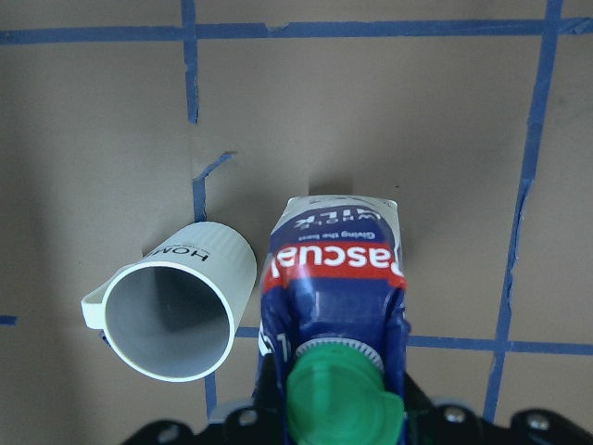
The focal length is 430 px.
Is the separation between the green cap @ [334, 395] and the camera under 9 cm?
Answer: no
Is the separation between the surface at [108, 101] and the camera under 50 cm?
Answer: yes
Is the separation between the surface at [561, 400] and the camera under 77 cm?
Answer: yes
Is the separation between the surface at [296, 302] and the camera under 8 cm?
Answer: no
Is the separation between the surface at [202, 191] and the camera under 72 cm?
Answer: yes
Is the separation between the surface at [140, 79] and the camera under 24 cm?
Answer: no
